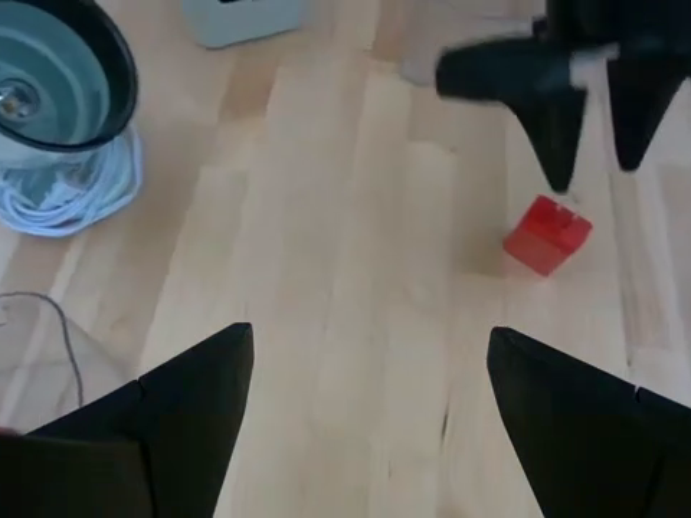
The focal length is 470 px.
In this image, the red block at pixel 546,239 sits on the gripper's right.
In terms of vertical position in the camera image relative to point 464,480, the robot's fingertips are further up.
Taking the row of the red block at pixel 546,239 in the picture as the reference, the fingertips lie below it.
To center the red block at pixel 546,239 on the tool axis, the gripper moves 16 cm to the right and 5 cm down.
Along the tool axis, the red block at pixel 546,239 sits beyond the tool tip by 24 cm.
